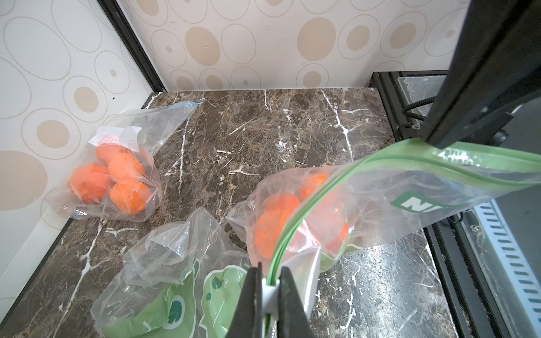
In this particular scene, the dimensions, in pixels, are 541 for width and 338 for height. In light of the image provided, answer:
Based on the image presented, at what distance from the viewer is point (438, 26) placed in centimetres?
47.8

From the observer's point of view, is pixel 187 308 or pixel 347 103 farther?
pixel 347 103

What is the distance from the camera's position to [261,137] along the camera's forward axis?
48.4 cm

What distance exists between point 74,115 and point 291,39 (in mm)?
584

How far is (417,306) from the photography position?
0.917 ft

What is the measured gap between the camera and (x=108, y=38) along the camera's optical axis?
1.700ft

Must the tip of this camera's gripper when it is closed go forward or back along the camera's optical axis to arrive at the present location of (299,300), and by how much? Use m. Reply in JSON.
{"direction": "back", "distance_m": 0.024}

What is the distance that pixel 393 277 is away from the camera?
0.301 metres

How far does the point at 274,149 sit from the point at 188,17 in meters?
0.422

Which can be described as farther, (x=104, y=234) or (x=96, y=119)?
(x=96, y=119)

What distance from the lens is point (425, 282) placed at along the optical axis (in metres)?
0.293

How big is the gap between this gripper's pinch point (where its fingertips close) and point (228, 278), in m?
0.200

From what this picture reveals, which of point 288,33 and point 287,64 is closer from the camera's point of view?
point 288,33

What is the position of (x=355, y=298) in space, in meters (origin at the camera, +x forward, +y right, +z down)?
(0.291, 0.134, 0.187)

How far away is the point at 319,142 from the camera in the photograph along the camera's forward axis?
1.503 ft

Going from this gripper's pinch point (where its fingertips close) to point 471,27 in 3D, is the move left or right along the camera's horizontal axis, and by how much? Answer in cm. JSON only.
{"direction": "right", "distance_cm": 9.2}

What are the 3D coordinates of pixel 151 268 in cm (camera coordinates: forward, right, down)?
(24.8, -15.3, 12.3)

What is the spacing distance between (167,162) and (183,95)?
0.254 m

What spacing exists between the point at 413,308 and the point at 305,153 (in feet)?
1.011

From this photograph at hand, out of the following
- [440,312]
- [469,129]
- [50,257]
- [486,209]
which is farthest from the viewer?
[50,257]

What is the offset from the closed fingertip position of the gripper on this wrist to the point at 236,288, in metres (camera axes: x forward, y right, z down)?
(0.164, -0.044, 0.104)

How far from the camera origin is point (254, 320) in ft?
0.209

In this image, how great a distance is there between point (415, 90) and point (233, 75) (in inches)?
21.32

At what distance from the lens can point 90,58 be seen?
1.583 ft

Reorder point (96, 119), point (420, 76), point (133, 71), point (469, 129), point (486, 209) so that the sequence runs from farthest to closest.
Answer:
point (133, 71)
point (420, 76)
point (96, 119)
point (486, 209)
point (469, 129)

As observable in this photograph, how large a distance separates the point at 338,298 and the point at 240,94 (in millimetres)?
535

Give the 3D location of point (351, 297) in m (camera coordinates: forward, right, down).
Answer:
(0.292, 0.128, 0.186)
